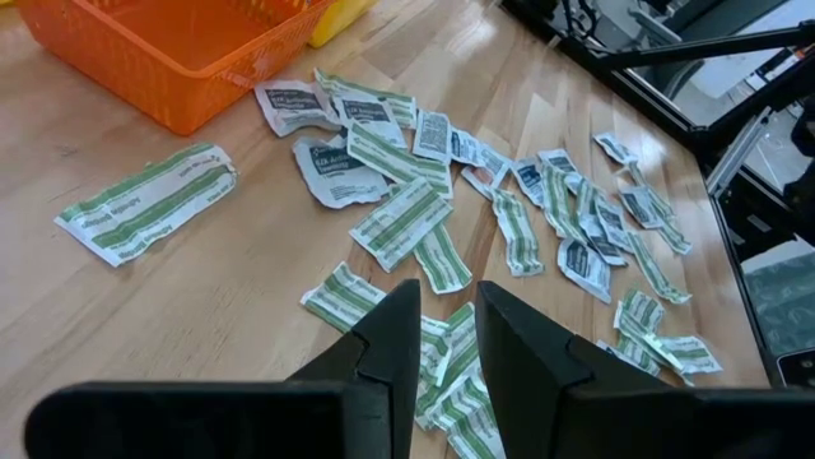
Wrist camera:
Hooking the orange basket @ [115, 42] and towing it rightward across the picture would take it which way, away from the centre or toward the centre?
Toward the centre

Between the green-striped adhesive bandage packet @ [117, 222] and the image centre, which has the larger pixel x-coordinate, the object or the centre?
The centre

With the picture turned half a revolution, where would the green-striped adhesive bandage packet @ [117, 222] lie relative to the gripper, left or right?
Right

